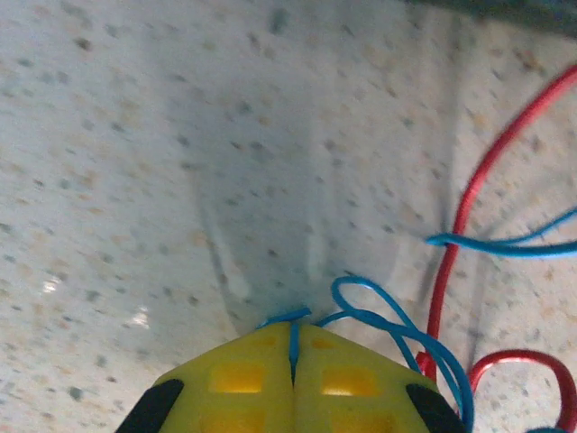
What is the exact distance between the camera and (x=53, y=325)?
8.6 cm

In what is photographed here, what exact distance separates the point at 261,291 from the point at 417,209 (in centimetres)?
4.5

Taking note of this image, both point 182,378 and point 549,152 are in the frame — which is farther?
point 549,152

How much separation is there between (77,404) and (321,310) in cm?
6.9

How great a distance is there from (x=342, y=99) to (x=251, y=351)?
6.0 centimetres

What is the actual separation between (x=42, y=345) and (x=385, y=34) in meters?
0.112

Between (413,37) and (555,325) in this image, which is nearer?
(413,37)

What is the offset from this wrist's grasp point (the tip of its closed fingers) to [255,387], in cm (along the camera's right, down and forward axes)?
(-0.8, 0.0, -2.2)

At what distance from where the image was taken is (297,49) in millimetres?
78

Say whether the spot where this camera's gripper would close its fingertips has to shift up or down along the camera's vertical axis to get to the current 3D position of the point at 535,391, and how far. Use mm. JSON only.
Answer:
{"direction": "down", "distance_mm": 21}

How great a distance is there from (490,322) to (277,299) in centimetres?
6.3

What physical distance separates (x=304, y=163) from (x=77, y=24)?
56 millimetres

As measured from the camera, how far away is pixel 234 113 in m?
0.080

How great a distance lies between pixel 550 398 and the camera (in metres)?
0.110

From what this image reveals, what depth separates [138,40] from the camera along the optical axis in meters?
0.074

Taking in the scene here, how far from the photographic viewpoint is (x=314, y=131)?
0.082m

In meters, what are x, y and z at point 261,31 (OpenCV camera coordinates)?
(-0.006, -0.040, 0.076)

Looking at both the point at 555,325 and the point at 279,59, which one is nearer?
the point at 279,59

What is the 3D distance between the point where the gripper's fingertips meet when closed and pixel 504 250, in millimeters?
63

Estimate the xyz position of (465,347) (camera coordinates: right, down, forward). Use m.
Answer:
(0.052, 0.038, 0.102)

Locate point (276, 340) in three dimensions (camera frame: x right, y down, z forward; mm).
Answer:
(-3, 28, 79)

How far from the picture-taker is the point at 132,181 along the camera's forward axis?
8.1 centimetres

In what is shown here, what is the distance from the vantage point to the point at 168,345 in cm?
9.1

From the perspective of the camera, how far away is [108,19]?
72 mm

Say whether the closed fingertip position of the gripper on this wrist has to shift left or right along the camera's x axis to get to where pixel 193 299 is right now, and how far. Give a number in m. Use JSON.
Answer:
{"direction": "left", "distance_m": 0.025}
